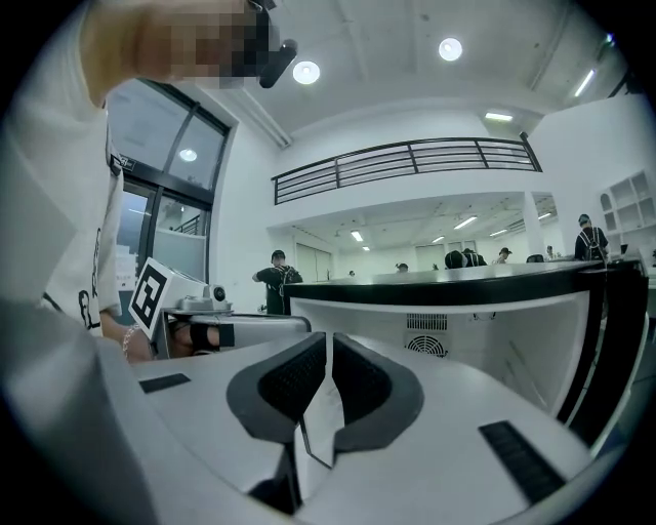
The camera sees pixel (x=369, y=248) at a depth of 4.917 m.
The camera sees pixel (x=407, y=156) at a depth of 2.493 m.
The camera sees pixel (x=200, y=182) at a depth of 2.228 m.
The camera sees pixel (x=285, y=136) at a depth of 3.216 m.
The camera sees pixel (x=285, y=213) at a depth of 3.247 m.
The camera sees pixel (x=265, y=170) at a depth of 3.252 m.
